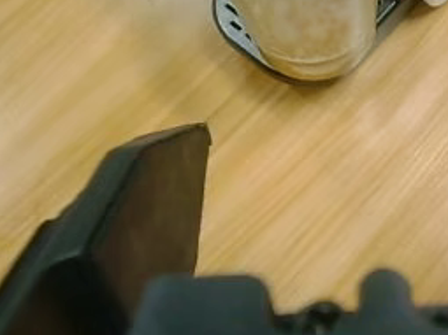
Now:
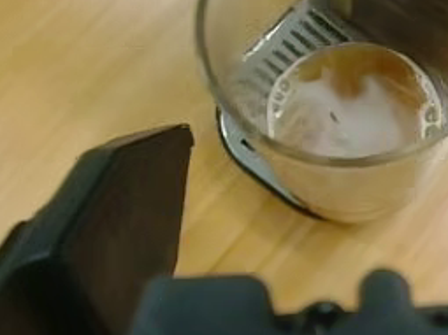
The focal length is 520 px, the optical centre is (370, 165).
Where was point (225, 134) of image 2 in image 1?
[220, 19]
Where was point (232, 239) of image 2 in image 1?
[222, 102]
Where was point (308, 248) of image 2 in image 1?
[279, 108]
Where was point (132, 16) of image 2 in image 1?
out of view
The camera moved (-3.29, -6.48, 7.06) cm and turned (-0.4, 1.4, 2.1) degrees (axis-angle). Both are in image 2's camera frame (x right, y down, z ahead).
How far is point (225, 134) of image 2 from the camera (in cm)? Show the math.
Match in image 1: (220, 19)
Lens distortion: small
With the camera's turn undone = (220, 19) rotated by (0.4, -1.4, -2.1) degrees = (200, 20)
Parallax in y = 20 − 134 = -114 px
Pixels from centre = 20 − 165 = -145 px
Depth = (focal length × move down − pixels from centre × move ahead) ÷ parallax = (520 × (-6.48) − (-145) × 7.06) ÷ (-114) = (-3369.6 − (-1023.7)) ÷ (-114) = -2345.9 ÷ (-114) = 20.6 cm
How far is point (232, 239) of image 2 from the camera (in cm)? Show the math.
Match in image 1: (222, 102)
Lens distortion: small
With the camera's turn undone = (222, 102) rotated by (0.4, -1.4, -2.1) degrees = (206, 104)
Parallax in y = 104 − 239 = -135 px
Pixels from centre = 104 − 165 = -61 px
Depth = (focal length × move down − pixels from centre × move ahead) ÷ parallax = (520 × (-6.48) − (-61) × 7.06) ÷ (-135) = (-3369.6 − (-430.66)) ÷ (-135) = -2938.94 ÷ (-135) = 21.8 cm
